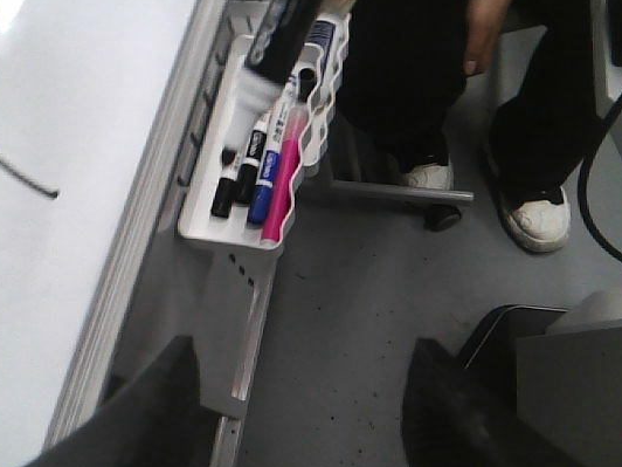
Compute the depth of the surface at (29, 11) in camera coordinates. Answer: Approximately 27.8 centimetres.
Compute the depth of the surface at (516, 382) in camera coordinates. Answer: Approximately 85.4 centimetres.
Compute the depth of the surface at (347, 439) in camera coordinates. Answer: Approximately 101.9 centimetres.
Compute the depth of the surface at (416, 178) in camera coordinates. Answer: Approximately 112.4 centimetres.
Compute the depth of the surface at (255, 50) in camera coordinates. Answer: Approximately 16.7 centimetres.
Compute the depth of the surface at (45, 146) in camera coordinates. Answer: Approximately 27.5 centimetres.
